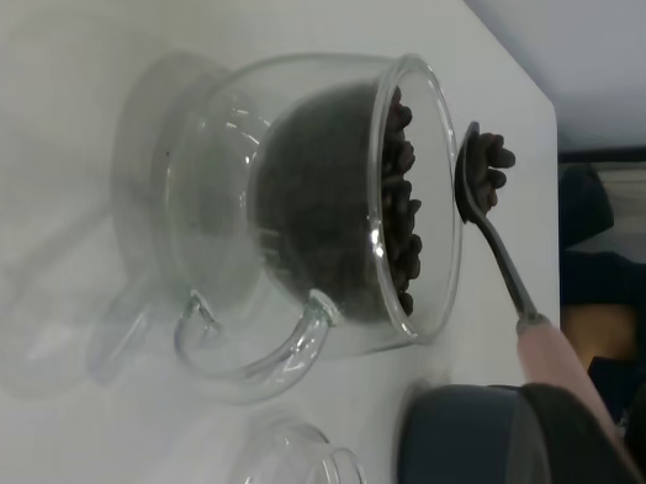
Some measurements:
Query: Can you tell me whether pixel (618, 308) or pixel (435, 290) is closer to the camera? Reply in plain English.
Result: Pixel (435, 290), it seems.
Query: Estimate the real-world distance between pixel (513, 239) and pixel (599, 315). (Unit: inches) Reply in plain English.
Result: Around 22.2 inches, point to point.
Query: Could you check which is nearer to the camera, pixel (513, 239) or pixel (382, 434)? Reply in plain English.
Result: Pixel (382, 434) is the nearer one.
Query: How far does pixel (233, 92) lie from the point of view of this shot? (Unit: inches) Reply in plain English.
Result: Somewhere near 11.2 inches.
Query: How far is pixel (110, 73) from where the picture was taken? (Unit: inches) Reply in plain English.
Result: Its depth is about 9.0 inches.
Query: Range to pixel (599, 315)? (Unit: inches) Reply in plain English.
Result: I'd estimate 48.6 inches.
